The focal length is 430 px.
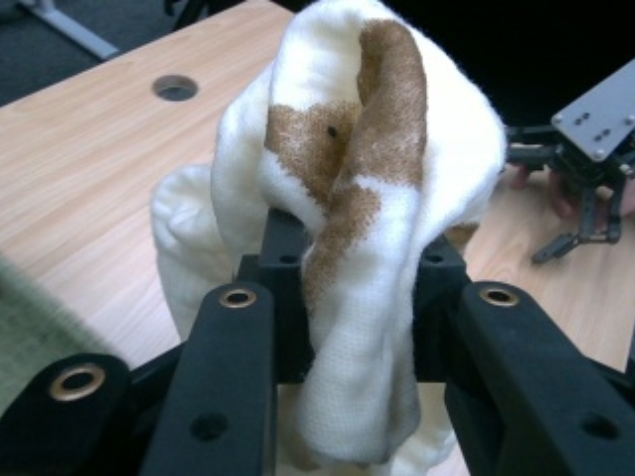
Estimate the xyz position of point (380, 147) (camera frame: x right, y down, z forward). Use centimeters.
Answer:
(1.1, -1.6, 7.8)

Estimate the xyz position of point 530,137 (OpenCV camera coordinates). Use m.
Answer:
(0.214, -0.101, 0.434)

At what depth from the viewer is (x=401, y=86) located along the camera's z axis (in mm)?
83

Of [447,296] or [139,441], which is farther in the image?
[447,296]

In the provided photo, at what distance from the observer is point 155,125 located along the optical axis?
1.434ft

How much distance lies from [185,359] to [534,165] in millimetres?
458

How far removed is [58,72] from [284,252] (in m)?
1.659

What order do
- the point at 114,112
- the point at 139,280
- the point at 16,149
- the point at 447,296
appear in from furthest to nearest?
the point at 114,112 > the point at 16,149 > the point at 139,280 > the point at 447,296

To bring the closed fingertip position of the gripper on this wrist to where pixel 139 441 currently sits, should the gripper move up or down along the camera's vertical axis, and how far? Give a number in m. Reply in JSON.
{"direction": "down", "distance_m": 0.027}

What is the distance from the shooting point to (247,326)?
0.068 meters

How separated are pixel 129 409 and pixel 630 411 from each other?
0.064m

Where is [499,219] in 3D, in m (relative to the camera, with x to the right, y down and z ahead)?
(0.187, -0.019, 0.445)

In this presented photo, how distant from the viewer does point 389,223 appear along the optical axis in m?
0.076

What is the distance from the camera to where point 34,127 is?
40.7cm

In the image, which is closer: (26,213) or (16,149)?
(26,213)

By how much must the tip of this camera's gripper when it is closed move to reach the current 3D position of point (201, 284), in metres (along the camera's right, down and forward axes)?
(-0.049, 0.014, 0.039)

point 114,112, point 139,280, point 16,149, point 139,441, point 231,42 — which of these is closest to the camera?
point 139,441

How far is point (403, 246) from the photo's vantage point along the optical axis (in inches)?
3.04

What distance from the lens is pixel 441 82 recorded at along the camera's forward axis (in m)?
0.095

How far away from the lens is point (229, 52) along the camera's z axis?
53.9 cm

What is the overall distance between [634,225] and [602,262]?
0.089 meters

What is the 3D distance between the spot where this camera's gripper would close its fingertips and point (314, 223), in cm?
2.1

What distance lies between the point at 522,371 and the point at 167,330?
0.294m

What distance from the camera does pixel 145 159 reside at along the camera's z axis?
16.07 inches

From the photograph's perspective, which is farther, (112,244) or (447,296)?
(112,244)

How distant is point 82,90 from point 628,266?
0.595 meters

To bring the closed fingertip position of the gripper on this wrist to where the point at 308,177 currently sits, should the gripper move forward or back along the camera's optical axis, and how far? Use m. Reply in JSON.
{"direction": "back", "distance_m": 0.019}
